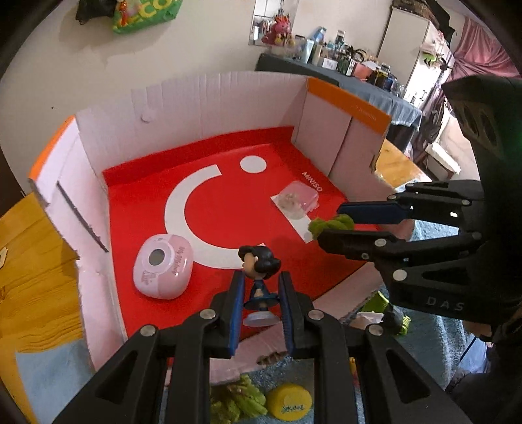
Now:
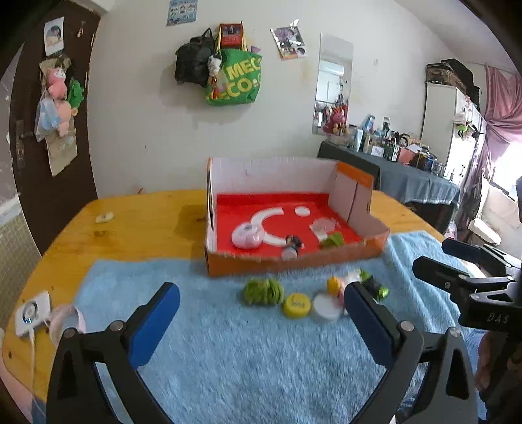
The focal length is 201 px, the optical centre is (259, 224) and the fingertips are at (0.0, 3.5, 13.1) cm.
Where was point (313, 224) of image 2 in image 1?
[279, 196]
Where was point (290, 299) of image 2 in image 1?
[279, 402]
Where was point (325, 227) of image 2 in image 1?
[302, 201]
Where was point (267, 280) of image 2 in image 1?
[231, 404]
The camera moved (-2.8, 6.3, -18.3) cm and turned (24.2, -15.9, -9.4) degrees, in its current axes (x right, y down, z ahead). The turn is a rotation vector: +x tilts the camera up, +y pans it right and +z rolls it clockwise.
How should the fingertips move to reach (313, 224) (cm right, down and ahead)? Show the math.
Same point in image 1: (279, 196)
Lens distortion: small
Without the rotation = (279, 196) rotated by (-24.2, 15.9, 9.4) degrees = (338, 293)
Disparity in y = 293 − 224 = 69 px
Pixels from centre = 293 − 224 = 69 px
Depth = (focal length × move down − pixels from centre × move ahead) / disparity = (201 × 6.3 − 69 × (-18.3)) / 69 = (1266.3 − (-1262.7)) / 69 = 2529 / 69 = 36.7 cm
Right of the camera ≈ 10.0 cm
Down from the camera ≈ 0.1 cm
Offset = (right, down, depth) − fingertips = (10.0, 0.1, 36.7) − (0.0, 3.5, 13.1) = (10.0, -3.4, 23.6) cm
Would closing now pinch that exact spot? no
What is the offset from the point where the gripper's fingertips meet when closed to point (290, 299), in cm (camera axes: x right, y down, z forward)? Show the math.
Same point in image 1: (279, 402)
Lens distortion: too large to triangulate
Depth by eye ≈ 21.9 cm
Right of the camera ≈ 3.6 cm
Down from the camera ≈ 8.7 cm
Offset = (right, down, depth) − fingertips = (3.6, 8.7, 21.9) − (0.0, 3.5, 13.1) = (3.6, 5.2, 8.8) cm
Would closing now pinch that exact spot? no
